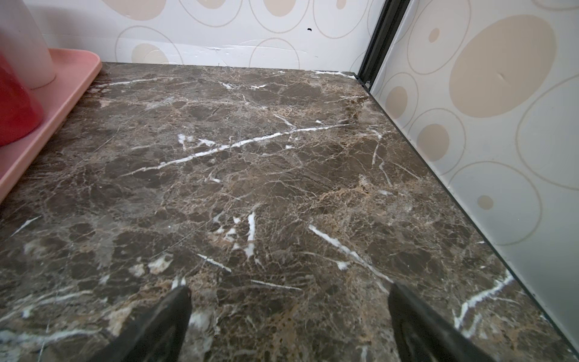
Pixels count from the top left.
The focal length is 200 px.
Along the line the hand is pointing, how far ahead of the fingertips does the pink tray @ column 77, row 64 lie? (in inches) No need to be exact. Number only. 10
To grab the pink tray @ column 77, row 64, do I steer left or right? left
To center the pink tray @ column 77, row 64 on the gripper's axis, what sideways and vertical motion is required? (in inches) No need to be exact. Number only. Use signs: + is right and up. (-12, 4)
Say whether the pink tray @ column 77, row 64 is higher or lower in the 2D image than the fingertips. higher
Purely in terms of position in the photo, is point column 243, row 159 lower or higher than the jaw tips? higher
